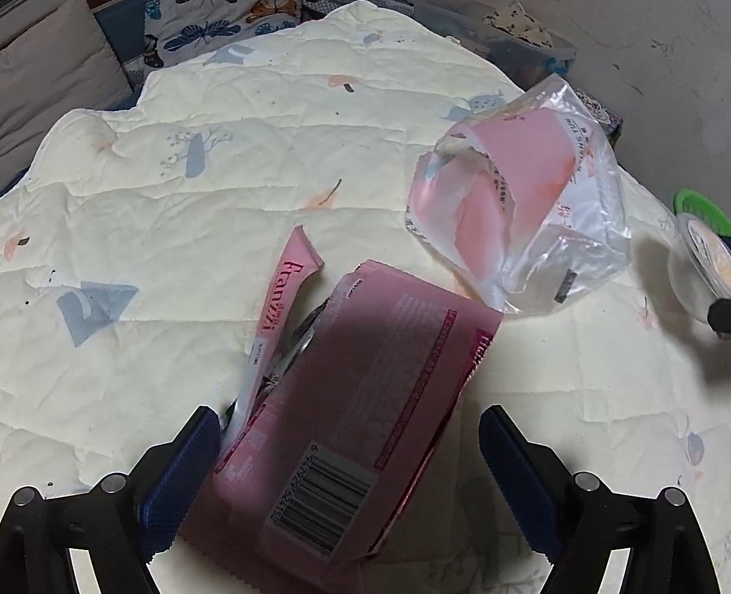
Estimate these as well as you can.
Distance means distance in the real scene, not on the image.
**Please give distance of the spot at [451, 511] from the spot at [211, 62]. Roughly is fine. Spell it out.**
Fourteen inches

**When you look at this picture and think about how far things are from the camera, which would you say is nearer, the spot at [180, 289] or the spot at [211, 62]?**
The spot at [180, 289]

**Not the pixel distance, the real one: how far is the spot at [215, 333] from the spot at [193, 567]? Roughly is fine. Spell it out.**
Four inches

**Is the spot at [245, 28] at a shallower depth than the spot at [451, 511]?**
Nope

